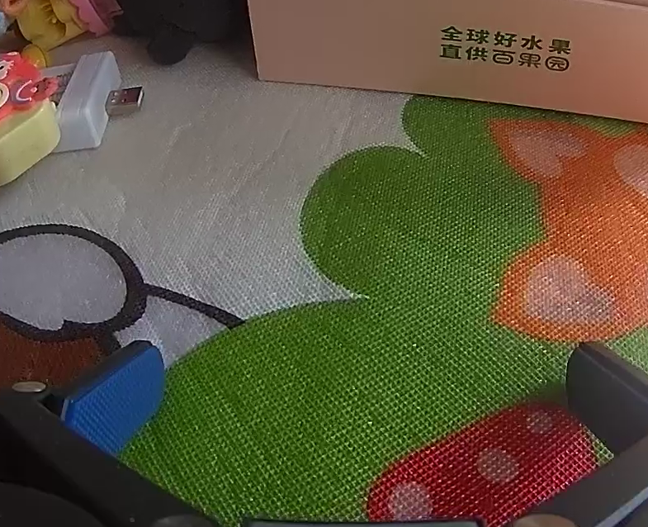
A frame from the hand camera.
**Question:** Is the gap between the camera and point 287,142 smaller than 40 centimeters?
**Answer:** Yes.

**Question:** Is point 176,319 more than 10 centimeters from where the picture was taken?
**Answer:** Yes.

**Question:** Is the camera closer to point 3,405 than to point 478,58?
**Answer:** Yes.

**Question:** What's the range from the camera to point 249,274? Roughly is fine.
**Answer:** 18 centimeters.

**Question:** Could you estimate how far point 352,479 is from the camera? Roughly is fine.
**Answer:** 14 centimeters.

